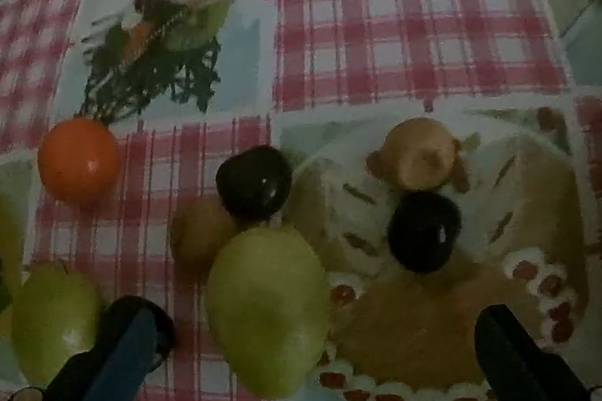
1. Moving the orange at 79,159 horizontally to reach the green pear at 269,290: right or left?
right
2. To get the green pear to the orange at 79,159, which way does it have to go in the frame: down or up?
up
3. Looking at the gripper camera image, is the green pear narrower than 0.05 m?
yes
